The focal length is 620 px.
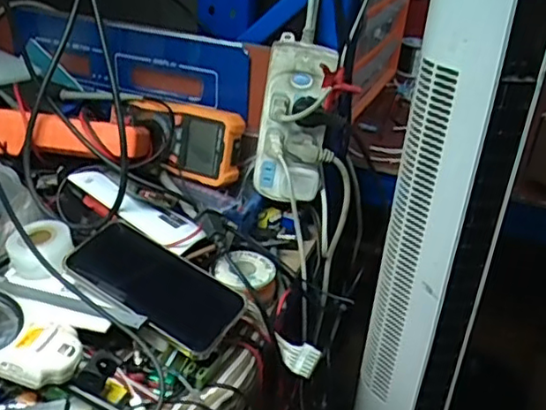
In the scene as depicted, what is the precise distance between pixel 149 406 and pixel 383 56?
693 mm

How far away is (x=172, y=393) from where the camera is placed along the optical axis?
0.53 m

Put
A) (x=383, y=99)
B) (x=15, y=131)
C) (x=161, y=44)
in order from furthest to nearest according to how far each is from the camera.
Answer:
(x=383, y=99) → (x=161, y=44) → (x=15, y=131)

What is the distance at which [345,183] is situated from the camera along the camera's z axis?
700 mm

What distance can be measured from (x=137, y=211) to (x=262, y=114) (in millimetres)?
179

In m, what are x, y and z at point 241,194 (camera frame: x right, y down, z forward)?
(-0.038, -0.012, 0.755)

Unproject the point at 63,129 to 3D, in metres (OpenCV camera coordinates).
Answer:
(-0.215, -0.077, 0.640)

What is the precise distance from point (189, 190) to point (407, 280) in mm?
276

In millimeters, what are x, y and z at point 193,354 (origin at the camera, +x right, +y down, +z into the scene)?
(-67, 127, 529)

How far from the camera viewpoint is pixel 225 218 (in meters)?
0.67

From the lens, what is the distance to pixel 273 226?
30.49 inches

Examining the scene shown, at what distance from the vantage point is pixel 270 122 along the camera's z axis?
67.6cm

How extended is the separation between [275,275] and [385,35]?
0.48 m

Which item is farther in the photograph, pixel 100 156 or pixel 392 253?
pixel 392 253

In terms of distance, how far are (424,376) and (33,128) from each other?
0.53m

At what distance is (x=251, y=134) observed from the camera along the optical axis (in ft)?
2.40

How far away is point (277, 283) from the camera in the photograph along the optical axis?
0.67m

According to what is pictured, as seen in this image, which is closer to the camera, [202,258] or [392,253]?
[202,258]

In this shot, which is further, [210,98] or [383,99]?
[383,99]

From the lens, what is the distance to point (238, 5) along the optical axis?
2.461ft

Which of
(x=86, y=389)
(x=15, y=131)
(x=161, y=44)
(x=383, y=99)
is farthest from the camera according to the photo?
(x=383, y=99)

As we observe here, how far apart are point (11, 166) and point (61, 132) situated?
6.0cm

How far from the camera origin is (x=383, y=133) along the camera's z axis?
2.983 ft
